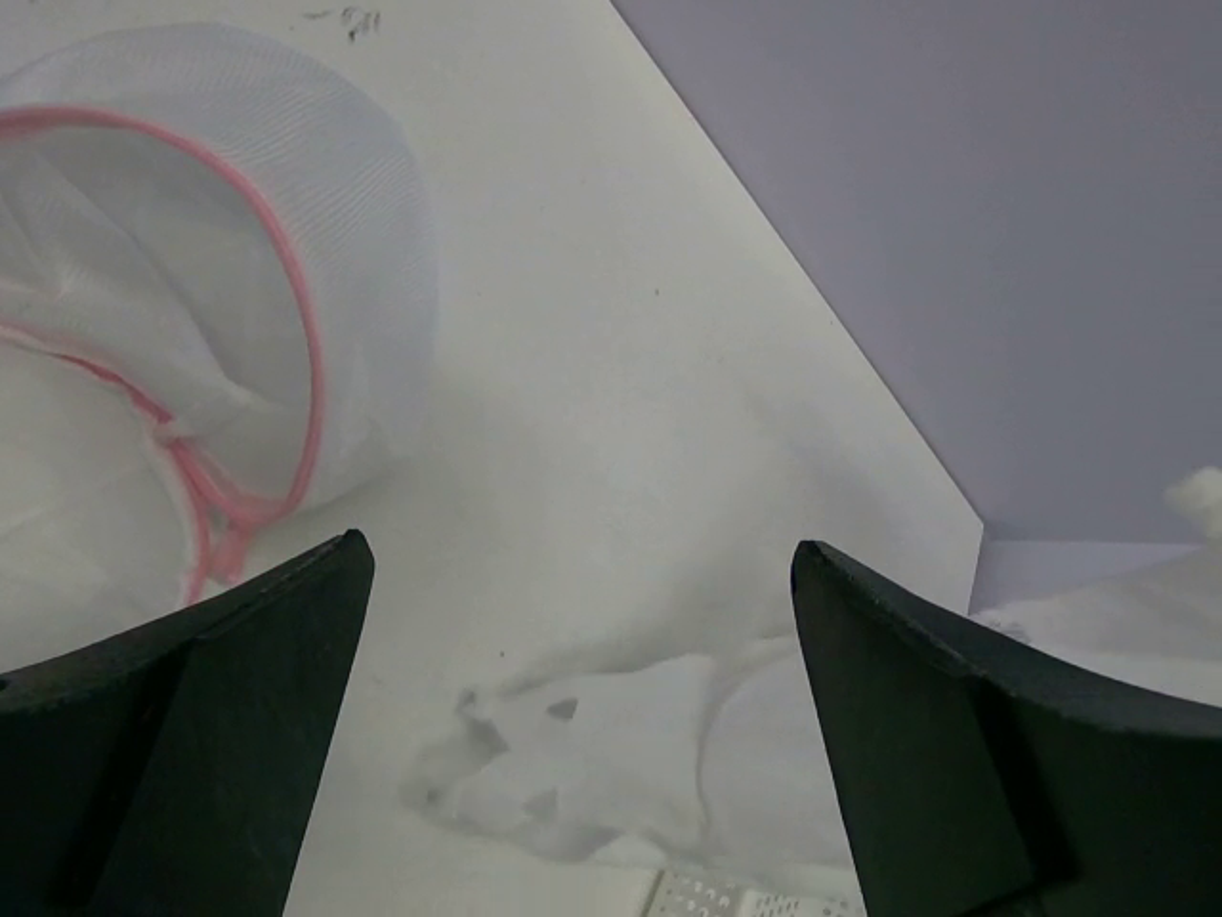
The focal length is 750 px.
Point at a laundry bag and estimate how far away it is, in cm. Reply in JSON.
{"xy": [218, 230], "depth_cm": 33.0}
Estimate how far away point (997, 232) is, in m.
0.550
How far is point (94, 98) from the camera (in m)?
0.294
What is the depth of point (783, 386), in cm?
63.6
